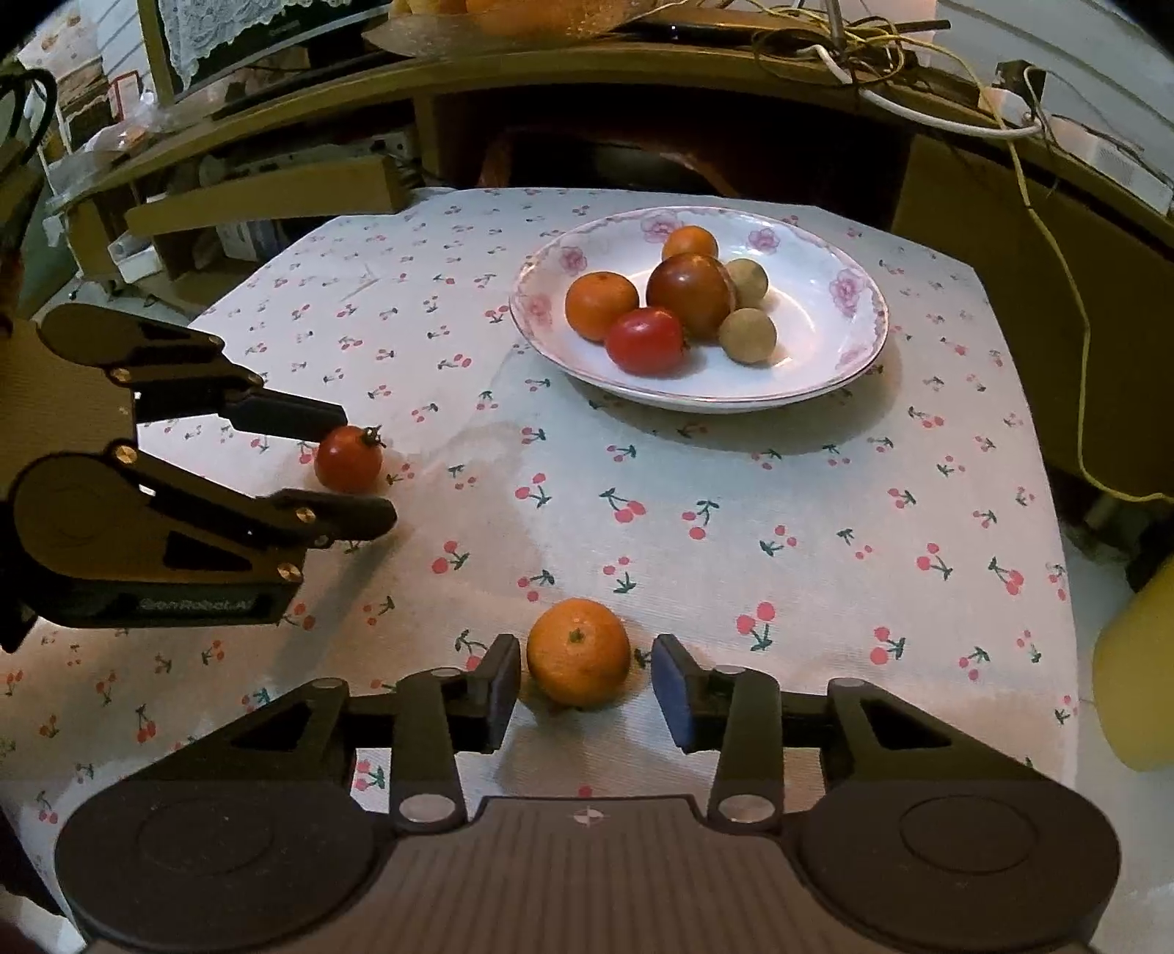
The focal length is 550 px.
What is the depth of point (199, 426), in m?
0.257
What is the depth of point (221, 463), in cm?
23.8
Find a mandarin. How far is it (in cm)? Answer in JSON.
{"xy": [579, 652], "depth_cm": 13.3}
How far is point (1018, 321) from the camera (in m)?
0.314
